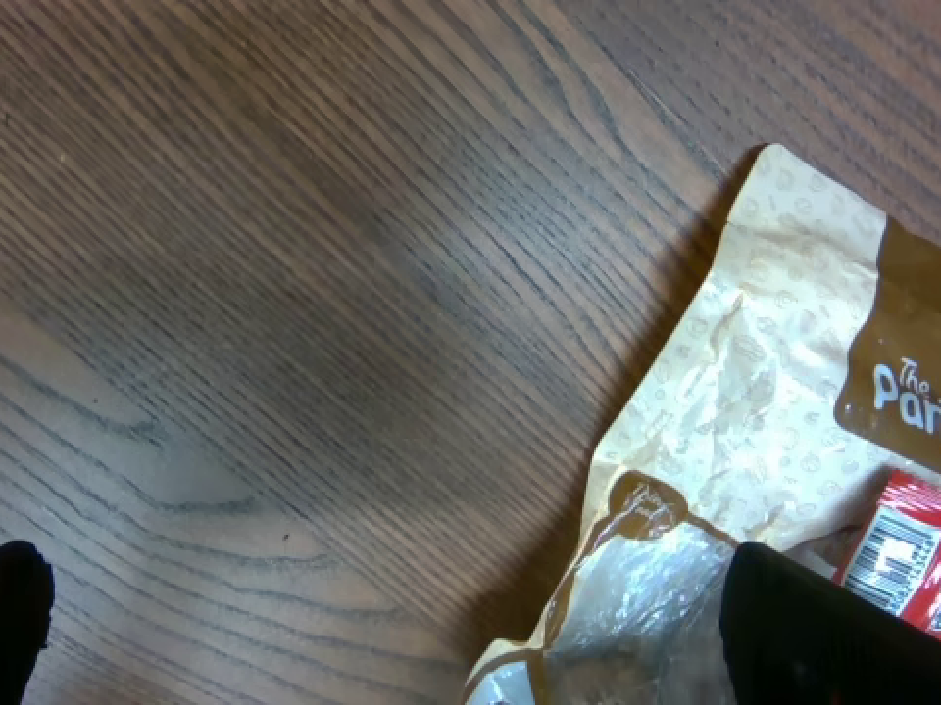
The brown snack pouch near (820,382) sits on which side of the fingers, left or right?
=> The answer is right.
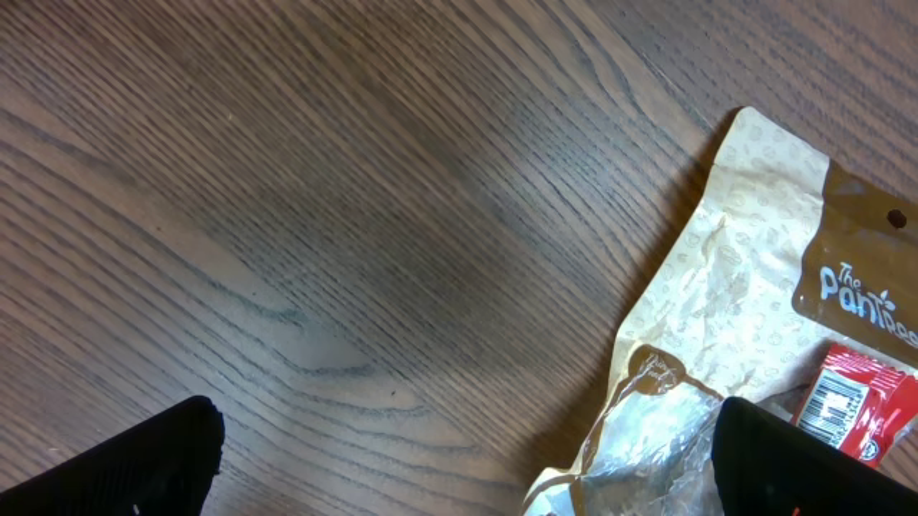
The snack pouch near (785,278) sits on which side of the fingers, left or right?
=> The answer is right.
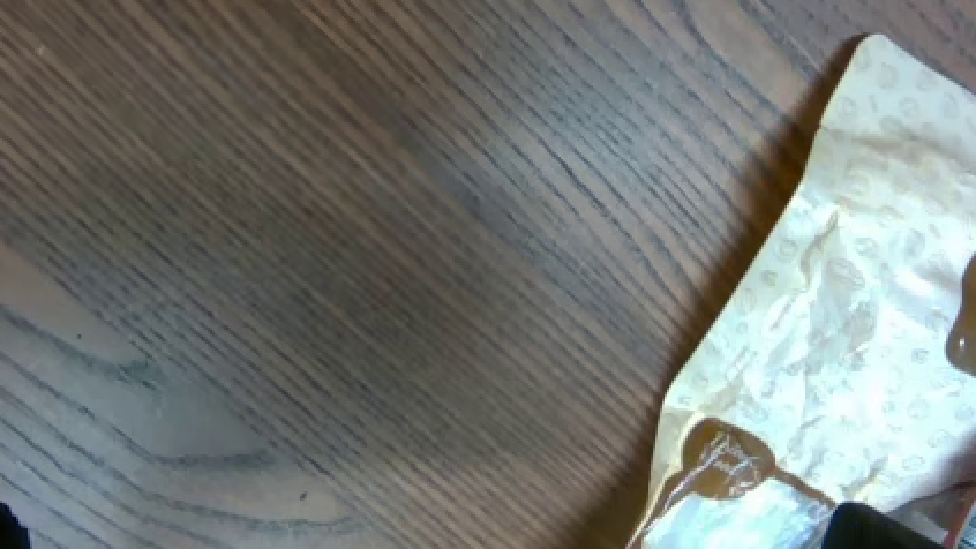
The snack pouch near (933,312) sits on which side of the fingers, left or right?
=> The answer is right.
